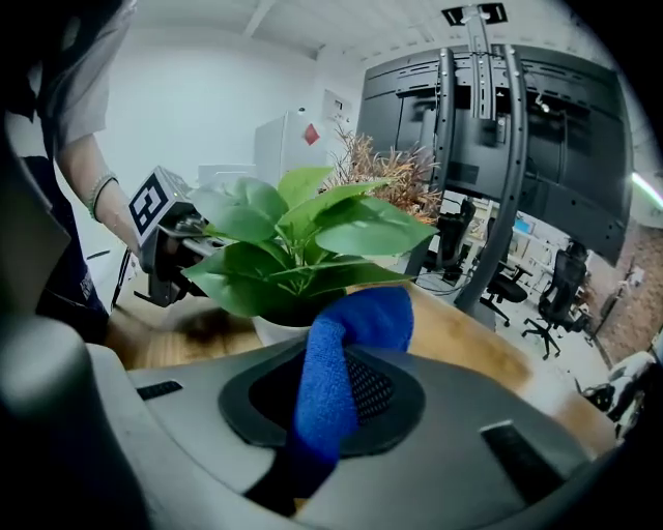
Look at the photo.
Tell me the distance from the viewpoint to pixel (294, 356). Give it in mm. 78 millimetres
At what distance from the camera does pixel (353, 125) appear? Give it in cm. 169.3 centimetres
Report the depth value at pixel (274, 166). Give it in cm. 112.0 centimetres
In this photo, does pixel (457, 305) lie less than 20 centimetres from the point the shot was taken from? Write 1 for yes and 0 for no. 0
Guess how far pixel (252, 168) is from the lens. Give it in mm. 711 millimetres
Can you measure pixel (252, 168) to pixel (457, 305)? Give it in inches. 41.9 inches
